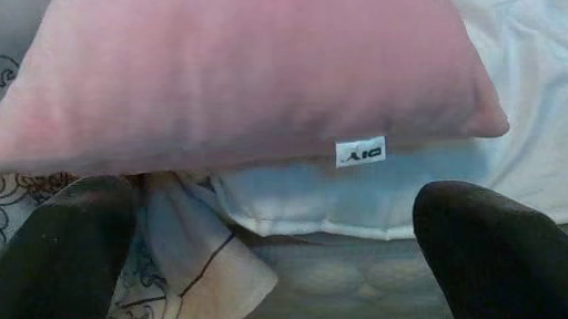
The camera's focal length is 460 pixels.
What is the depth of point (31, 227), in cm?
7.2
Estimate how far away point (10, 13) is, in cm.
29.5
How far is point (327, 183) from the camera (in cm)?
31.5
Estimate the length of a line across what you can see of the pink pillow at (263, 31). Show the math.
Actual size ≈ 23.6 cm
Edges: (39, 31), (464, 31)
Size in pixels = 464 − 39 = 425 px
